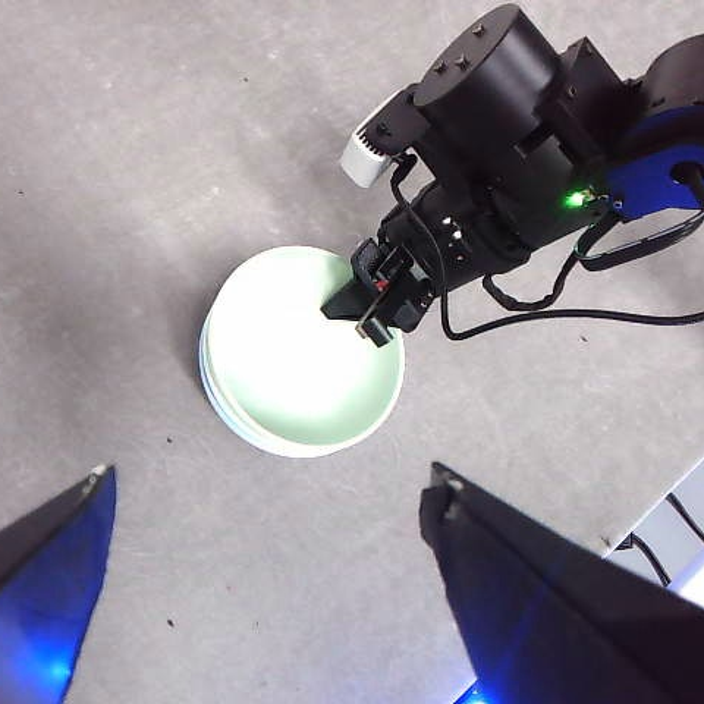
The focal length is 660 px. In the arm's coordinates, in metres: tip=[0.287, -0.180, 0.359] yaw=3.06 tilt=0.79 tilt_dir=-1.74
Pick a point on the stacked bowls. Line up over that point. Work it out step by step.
Stacked bowls: pixel (298, 360)
Going straight down, the gripper lands at: (231, 607)
Offset right in the image ~ 0.041 m
Offset up in the image ~ 0.156 m
Image right, in the arm's axes = (cos(yaw), sin(yaw)) = (cos(3.06), sin(3.06)) = (-0.997, 0.082)
Image up, in the arm's axes = (-sin(yaw), cos(yaw)) = (-0.082, -0.997)
Move = offset right * image right + offset up * image up = 0.041 * (-0.997, 0.082) + 0.156 * (-0.082, -0.997) = (-0.054, -0.152) m
New position = tip + move = (0.287, -0.180) + (-0.054, -0.152) = (0.233, -0.332) m
Length of the move = sqrt((-0.054)**2 + (-0.152)**2) = 0.161 m
Lined up before moving (within 0.02 m)? 0.161 >= 0.02, so no
